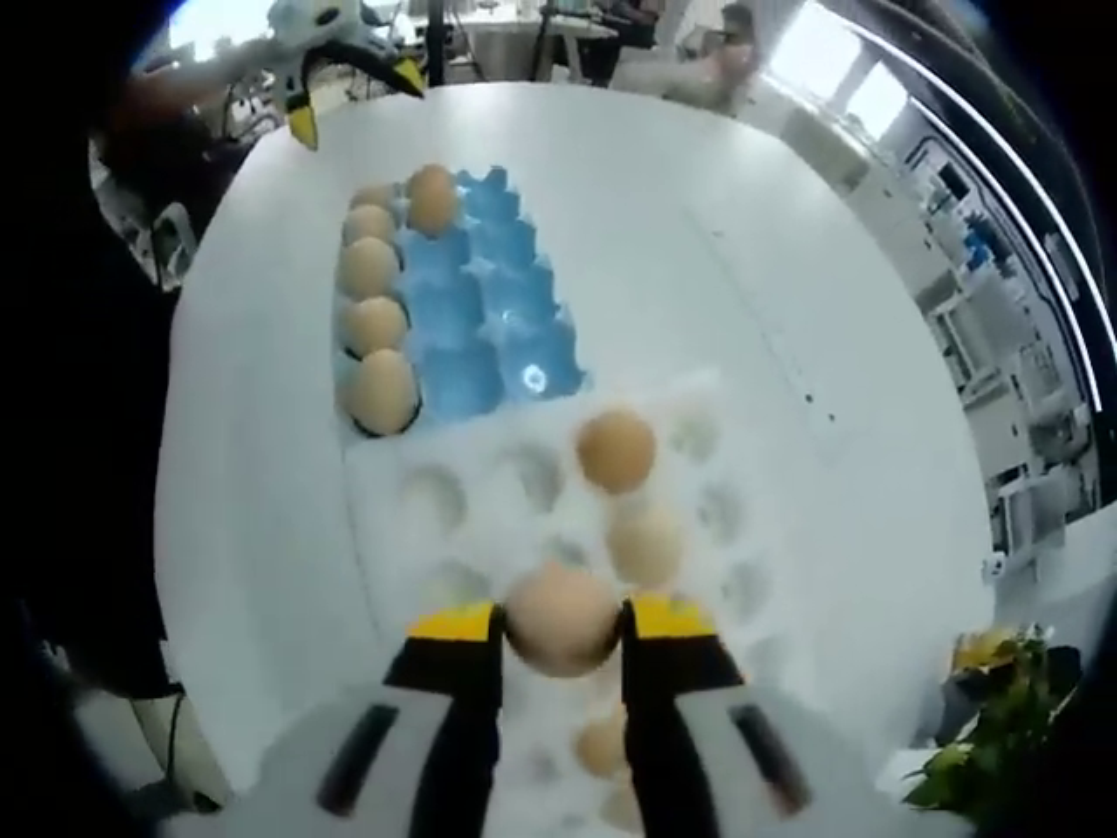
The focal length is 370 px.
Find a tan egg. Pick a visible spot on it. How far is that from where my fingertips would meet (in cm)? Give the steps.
Where the fingertips would meet: pixel (593, 580), depth ≈ 12.8 cm
Tan egg: pixel (615, 444), depth ≈ 17.9 cm
Forward = object depth - fingertip depth = 17.9 - 12.8 = 5.1 cm
Right of the fingertips ≈ 1.4 cm
Down from the fingertips ≈ -4.9 cm
Total distance = √(forward² + right² + down²) = √(5.1² + 1.4² + (-4.9)²) = 7.2 cm
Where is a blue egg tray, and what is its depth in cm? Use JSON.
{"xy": [491, 339], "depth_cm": 20.0}
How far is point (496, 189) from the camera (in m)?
0.266
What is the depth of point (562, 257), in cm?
27.4
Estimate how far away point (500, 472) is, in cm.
17.9
